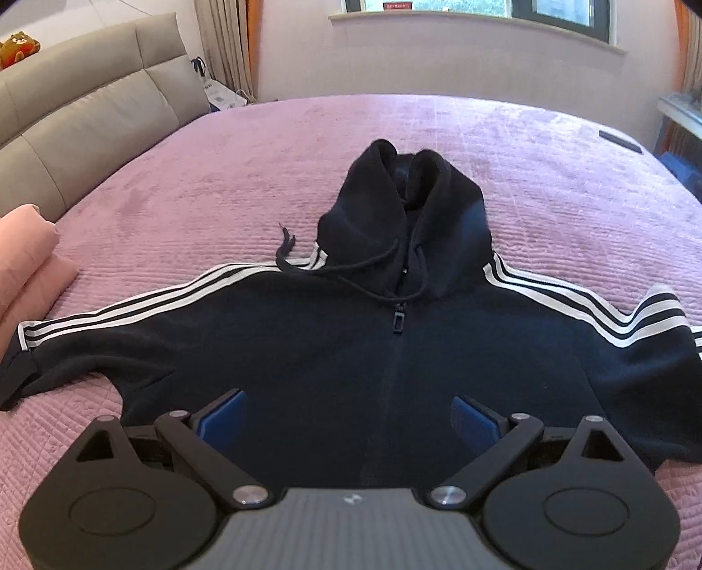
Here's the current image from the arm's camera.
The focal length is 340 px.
is point (148, 55) closer than 40cm to the camera
=> No.
In this photo, does point (459, 292) lie less than 20cm from the point the shot was taken from?
=> No.
Distance of point (446, 281) from the lens in cm? Digits only.
=> 34.1
the depth at point (607, 201) in cm? Digits only.
=> 48.1
